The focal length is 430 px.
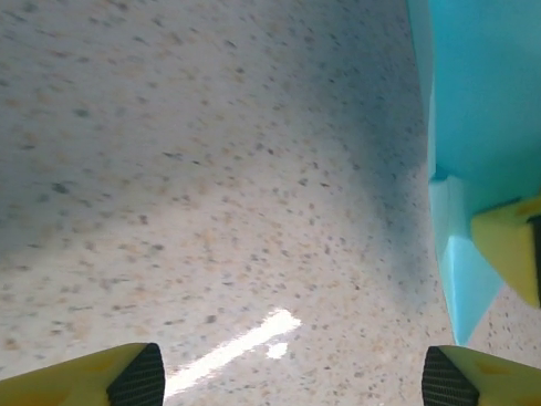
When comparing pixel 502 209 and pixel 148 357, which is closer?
pixel 148 357

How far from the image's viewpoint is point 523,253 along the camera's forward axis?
0.14 m

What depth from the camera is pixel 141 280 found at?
0.16m

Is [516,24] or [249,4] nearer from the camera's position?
[516,24]

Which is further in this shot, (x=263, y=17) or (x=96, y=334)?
(x=263, y=17)

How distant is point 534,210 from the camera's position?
5.75 inches

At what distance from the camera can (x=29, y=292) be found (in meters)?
0.14

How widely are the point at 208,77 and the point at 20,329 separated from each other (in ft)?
0.36

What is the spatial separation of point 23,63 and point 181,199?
6.8 centimetres

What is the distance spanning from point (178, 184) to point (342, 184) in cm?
8.0

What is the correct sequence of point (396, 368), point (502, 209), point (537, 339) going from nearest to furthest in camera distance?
point (502, 209), point (396, 368), point (537, 339)

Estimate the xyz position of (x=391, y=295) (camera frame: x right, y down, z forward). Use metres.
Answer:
(0.063, 0.049, 0.223)

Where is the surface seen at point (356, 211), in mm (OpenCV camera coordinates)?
(42, 4, 210)

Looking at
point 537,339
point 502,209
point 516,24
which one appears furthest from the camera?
point 537,339

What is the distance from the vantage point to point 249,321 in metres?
0.18

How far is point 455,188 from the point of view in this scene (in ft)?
0.55

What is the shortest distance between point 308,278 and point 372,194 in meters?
0.06

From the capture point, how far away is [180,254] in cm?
16.6

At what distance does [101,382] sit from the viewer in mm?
72

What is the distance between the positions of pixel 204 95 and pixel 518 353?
10.67 inches

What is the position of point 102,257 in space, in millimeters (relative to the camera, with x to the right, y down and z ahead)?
(-59, 19, 152)

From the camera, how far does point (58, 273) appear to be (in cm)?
14.5

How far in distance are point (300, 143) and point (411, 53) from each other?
8.7 cm
